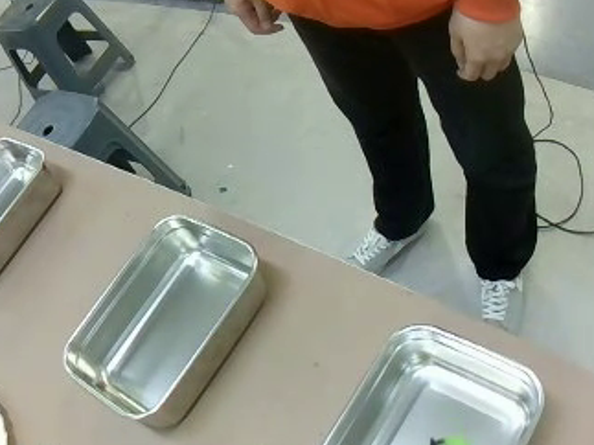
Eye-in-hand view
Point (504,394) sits 48 centimetres from the camera.
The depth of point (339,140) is 188 centimetres.
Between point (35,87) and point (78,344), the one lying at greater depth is point (35,87).
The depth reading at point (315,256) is 61 centimetres.
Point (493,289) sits 137 centimetres from the camera.
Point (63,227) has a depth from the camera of 74 centimetres.
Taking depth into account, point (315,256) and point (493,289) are 86 centimetres apart.
